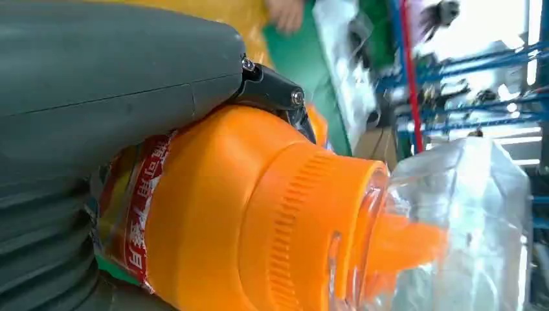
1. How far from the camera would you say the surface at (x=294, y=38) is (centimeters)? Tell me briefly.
65.6cm from the camera.
